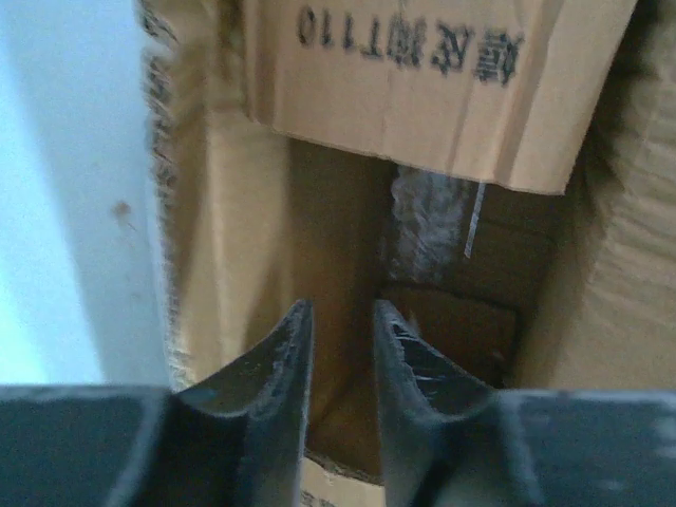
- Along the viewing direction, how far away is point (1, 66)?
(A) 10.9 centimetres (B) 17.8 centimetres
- (B) 17.8 centimetres
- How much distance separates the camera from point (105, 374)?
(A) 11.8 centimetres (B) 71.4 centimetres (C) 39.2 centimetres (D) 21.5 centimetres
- (D) 21.5 centimetres
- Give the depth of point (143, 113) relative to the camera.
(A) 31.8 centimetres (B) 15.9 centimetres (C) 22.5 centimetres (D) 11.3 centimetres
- (C) 22.5 centimetres
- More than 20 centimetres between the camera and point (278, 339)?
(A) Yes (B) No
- (B) No
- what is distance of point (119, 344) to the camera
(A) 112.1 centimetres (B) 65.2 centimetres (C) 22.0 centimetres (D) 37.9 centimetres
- (C) 22.0 centimetres
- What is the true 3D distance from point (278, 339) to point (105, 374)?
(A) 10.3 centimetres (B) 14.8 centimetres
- (B) 14.8 centimetres
